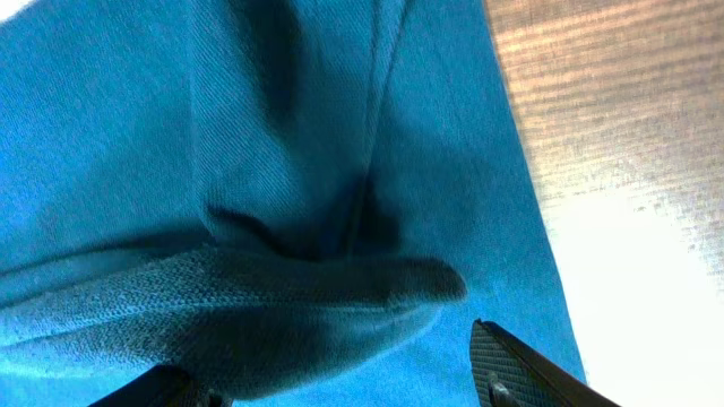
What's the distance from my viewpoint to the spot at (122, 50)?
13.2 cm
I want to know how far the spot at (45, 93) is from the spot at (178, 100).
5.4 cm
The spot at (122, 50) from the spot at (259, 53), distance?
5.7 cm
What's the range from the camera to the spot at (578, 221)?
13.4 cm
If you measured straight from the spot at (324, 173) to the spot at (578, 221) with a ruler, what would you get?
9.5 cm
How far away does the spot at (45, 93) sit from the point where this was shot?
14.0 cm
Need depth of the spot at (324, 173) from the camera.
13.0 cm
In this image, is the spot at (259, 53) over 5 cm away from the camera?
yes
